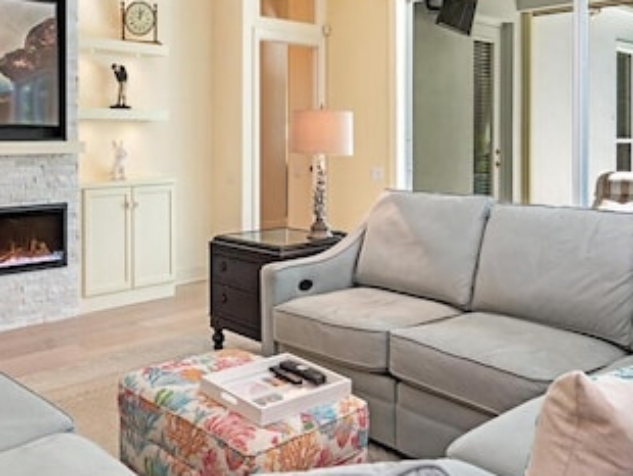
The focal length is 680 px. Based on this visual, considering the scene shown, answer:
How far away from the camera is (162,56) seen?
5458 mm

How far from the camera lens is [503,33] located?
544cm

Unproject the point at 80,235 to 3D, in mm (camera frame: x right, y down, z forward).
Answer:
(-1749, -14, 4887)

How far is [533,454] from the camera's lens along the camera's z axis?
116cm

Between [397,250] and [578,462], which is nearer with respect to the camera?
[578,462]

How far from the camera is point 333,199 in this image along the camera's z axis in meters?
6.46

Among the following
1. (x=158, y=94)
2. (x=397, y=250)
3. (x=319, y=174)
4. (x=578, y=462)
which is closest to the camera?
(x=578, y=462)

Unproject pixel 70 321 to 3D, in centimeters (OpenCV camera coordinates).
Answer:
(-174, 59, 473)

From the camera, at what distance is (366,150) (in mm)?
6127

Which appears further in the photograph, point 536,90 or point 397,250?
point 536,90

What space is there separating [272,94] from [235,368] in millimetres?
5461

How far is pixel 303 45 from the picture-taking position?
21.0ft

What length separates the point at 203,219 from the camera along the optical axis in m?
6.08

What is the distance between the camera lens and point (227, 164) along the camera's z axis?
19.4 feet

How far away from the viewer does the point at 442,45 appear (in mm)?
5818

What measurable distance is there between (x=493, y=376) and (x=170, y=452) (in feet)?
3.68

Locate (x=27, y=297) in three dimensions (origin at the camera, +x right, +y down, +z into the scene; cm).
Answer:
(-201, 41, 459)

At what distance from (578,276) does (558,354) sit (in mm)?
444

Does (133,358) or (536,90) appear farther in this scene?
(536,90)

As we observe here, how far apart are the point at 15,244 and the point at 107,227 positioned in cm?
71

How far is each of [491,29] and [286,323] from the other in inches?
134

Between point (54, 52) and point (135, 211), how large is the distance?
1.39 m

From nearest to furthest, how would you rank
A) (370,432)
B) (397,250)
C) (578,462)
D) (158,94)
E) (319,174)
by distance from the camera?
(578,462) < (370,432) < (397,250) < (319,174) < (158,94)
